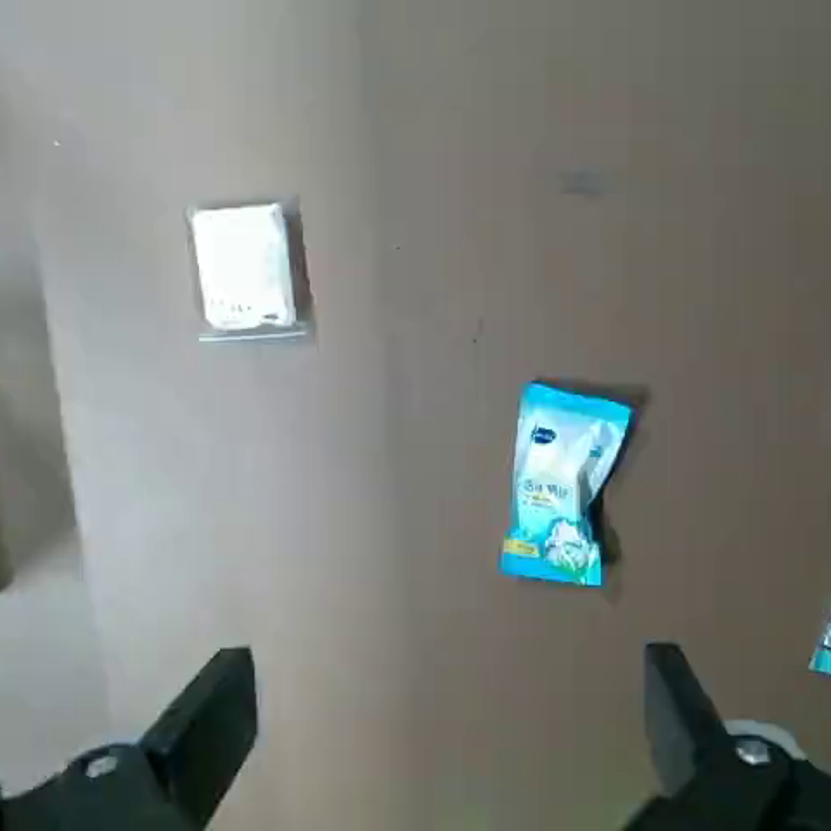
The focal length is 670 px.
Query: What is the remaining forward travel for the fingers to reach the blue-and-white pouch at pixel (563, 483)?
Result: About 43.1 centimeters along the axis.
Query: How far laterally do the gripper fingers have to travel to be aligned with the blue-and-white pouch at pixel (563, 483)?
Result: 6.9 centimeters to the right or so.
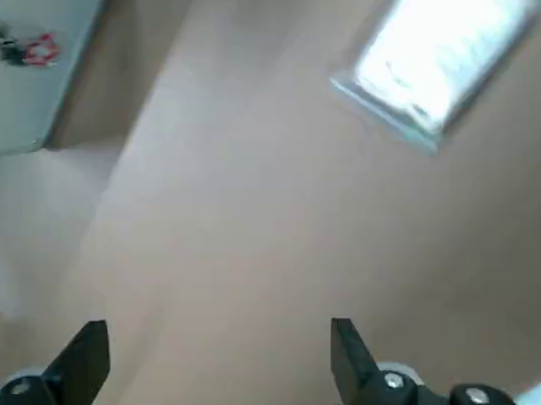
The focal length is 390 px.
Query: What is the remaining forward travel for the fingers to reach the gauze at pixel (441, 37)?
Result: About 12.9 centimeters along the axis.
Query: How far laterally do the gripper fingers have to travel to be aligned with the gauze at pixel (441, 37)?
Result: 14.5 centimeters to the right or so.
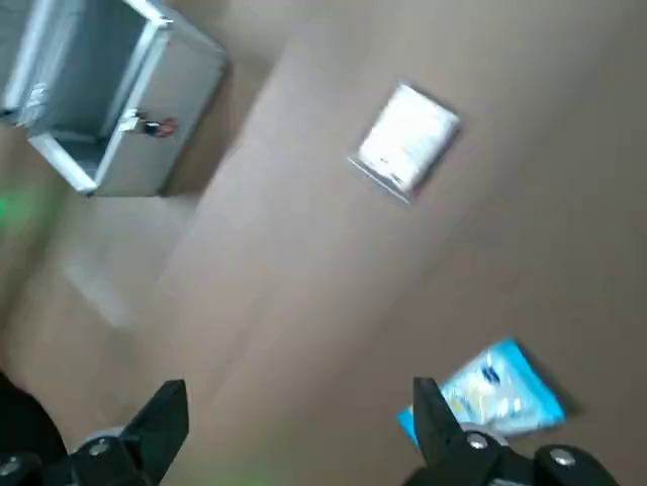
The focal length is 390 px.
Query: What is the remaining forward travel for the fingers to reach the blue-and-white packet at pixel (486, 394)?
Result: About 28.3 centimeters along the axis.
Query: How far laterally do the gripper fingers have to travel to be aligned with the blue-and-white packet at pixel (486, 394)?
Result: 19.6 centimeters to the right or so.
